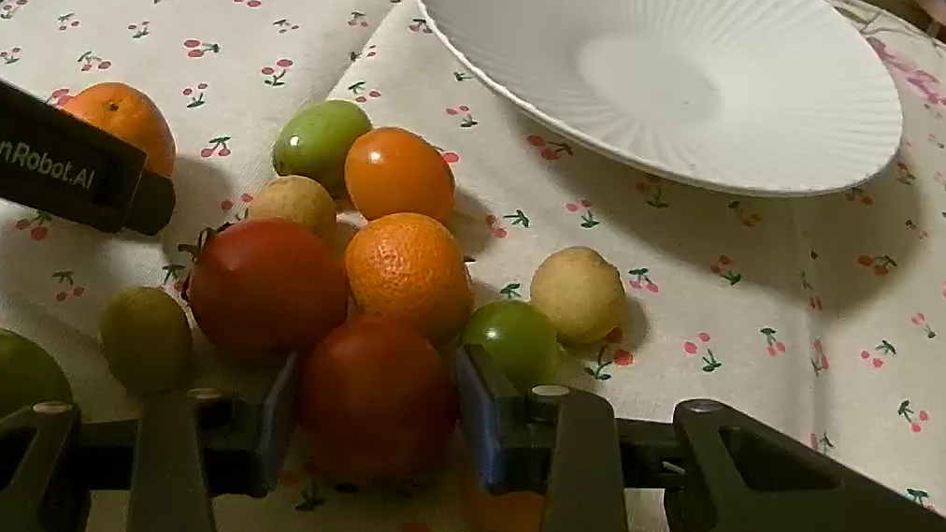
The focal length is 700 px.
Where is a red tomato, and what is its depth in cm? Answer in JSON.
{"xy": [379, 407], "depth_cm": 12.9}
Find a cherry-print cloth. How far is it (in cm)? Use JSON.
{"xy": [929, 323], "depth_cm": 20.2}
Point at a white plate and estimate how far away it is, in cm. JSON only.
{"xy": [659, 44], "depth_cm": 30.0}
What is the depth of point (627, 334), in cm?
19.4
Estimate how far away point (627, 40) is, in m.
0.30
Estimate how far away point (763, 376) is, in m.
0.18
